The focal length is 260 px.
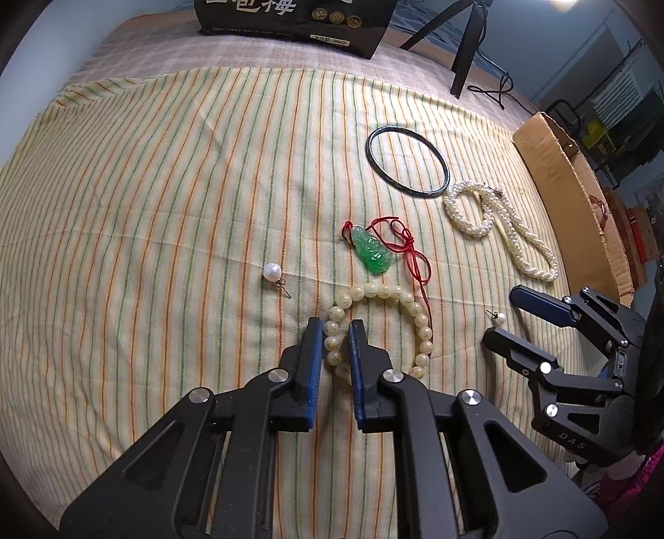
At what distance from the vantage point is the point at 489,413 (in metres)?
0.05

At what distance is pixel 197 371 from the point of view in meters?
0.10

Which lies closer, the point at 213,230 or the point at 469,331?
the point at 213,230

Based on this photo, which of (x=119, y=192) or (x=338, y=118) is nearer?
(x=119, y=192)

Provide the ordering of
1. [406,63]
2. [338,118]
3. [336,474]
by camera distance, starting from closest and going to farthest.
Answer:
[336,474], [338,118], [406,63]

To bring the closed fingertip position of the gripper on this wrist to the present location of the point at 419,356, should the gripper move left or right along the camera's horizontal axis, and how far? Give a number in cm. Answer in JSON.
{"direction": "right", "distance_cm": 4.7}

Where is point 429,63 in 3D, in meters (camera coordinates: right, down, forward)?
(0.149, -0.308, 0.286)

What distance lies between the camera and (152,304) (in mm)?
100

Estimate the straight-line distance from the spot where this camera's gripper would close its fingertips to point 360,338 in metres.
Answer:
0.03

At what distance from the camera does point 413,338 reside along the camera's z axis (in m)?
0.13

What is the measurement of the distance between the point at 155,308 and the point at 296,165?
113 millimetres

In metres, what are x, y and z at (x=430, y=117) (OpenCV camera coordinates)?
(0.094, -0.140, 0.207)

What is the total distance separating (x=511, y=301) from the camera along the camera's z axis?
15.7cm

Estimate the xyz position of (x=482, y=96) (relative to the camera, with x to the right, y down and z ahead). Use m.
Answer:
(0.241, -0.266, 0.295)

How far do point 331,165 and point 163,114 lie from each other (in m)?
0.14

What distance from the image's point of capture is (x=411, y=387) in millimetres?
71

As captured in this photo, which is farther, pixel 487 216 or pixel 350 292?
pixel 487 216

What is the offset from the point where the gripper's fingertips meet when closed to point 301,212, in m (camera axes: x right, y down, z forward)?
(-0.017, -0.062, 0.007)

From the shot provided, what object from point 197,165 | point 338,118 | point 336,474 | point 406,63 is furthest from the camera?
point 406,63

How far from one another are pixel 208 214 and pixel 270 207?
34 millimetres

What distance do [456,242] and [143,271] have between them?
0.620 ft

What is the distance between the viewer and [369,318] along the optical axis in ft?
0.42

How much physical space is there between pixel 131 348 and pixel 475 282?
205 millimetres

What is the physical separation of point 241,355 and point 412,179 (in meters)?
0.16

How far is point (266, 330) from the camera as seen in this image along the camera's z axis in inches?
4.43

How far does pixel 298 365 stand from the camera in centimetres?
8.4

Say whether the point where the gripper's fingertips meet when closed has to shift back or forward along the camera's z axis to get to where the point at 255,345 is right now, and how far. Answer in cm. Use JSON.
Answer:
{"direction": "back", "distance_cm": 2.1}
